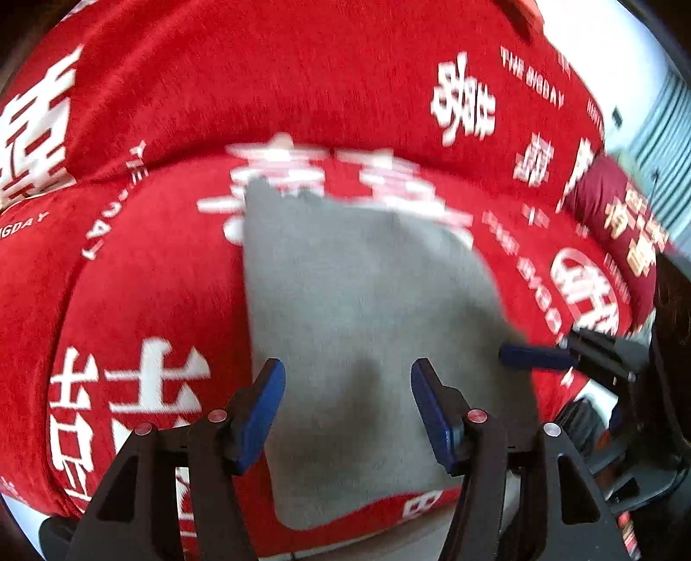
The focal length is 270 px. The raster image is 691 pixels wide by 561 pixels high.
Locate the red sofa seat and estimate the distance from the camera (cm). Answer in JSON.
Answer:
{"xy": [143, 302], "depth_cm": 18.5}

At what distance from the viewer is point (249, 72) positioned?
0.875ft

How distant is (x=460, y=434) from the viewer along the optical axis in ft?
0.227

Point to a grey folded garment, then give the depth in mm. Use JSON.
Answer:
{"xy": [367, 327], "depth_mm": 182}

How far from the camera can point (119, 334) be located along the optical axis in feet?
0.533

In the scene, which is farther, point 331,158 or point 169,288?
point 331,158

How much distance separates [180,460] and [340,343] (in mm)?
123

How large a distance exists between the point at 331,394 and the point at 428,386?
72mm

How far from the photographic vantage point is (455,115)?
39.5 centimetres

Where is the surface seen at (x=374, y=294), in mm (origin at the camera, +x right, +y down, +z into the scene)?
(24, 3, 200)

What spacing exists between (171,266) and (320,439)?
0.201 meters

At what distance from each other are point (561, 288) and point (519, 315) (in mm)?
207

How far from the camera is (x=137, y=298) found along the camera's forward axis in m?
0.185

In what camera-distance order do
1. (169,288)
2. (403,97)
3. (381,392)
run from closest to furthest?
1. (381,392)
2. (169,288)
3. (403,97)

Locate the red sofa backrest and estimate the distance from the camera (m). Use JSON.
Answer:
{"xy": [302, 86], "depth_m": 0.304}

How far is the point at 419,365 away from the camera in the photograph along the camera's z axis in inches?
4.32

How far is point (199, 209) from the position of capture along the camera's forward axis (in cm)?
27.3

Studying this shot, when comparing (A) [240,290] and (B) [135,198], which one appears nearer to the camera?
(A) [240,290]

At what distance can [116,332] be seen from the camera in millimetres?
162

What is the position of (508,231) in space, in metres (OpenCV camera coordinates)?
(0.316, -0.115, 0.429)

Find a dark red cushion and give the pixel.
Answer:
(622, 215)
